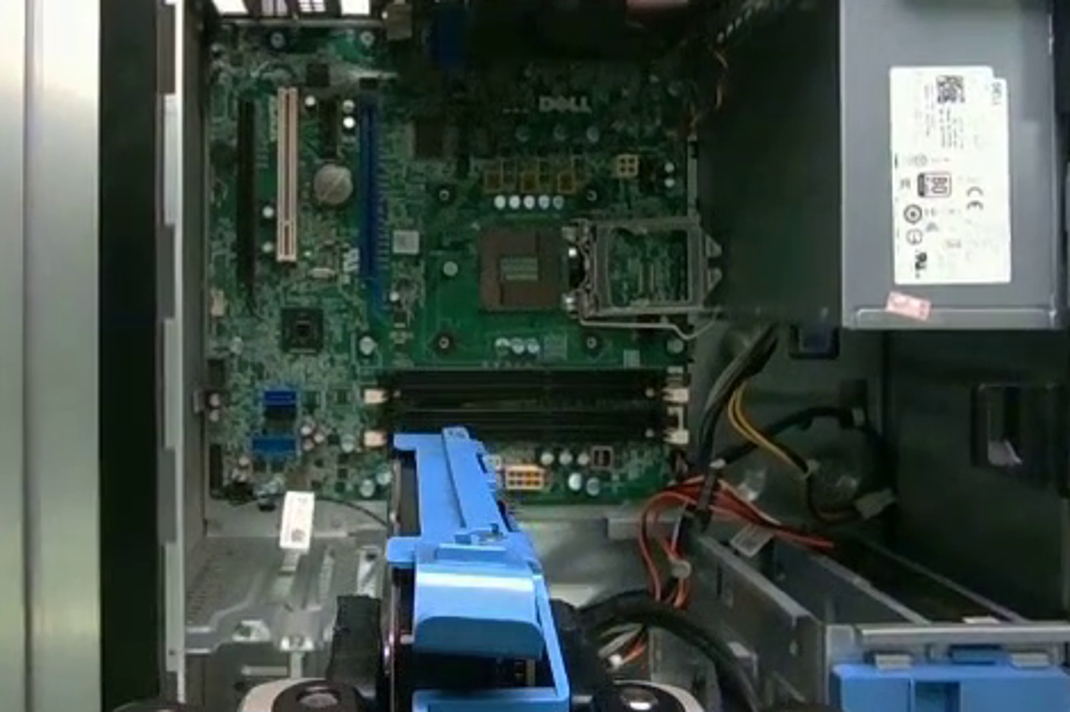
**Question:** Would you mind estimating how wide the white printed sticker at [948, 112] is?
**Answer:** Close to 4 centimetres.

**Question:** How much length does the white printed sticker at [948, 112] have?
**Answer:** It measures roughly 8 centimetres.

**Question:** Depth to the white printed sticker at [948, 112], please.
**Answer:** 32 centimetres.

